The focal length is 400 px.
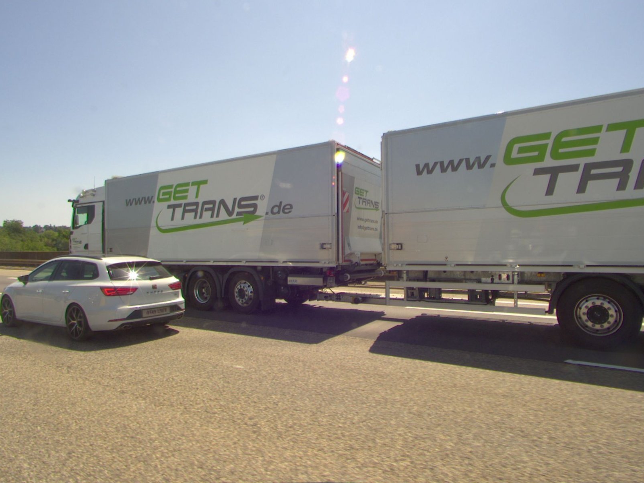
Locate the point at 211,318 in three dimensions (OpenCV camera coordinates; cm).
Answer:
(-248, 167, 884)

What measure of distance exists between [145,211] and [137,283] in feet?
17.2

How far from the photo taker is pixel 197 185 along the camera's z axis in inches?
400

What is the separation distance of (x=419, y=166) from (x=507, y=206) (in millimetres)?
1667

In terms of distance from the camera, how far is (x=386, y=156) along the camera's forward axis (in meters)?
7.46

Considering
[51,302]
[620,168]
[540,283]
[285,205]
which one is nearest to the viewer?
[620,168]

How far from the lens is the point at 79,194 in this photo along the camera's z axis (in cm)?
1329

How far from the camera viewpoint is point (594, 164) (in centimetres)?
582

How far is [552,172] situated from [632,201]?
1.09 m

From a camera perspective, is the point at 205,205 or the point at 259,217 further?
the point at 205,205

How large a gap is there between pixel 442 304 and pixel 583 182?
3.26m

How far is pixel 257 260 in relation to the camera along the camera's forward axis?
9.06 metres

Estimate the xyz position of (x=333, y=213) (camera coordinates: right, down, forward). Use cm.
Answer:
(22, -54, 806)

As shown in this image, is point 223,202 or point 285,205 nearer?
point 285,205

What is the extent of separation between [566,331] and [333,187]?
16.7ft

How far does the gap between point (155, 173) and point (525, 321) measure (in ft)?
32.6

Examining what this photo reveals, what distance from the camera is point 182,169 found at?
10.4 m

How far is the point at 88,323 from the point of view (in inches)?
254

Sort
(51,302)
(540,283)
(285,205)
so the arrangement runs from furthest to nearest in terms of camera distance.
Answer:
(285,205)
(51,302)
(540,283)

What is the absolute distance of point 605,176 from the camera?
574cm

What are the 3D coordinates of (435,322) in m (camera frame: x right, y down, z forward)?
(2.37, 1.63, 8.23)

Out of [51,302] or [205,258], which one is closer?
[51,302]

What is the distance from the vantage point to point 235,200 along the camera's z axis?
9.52 metres
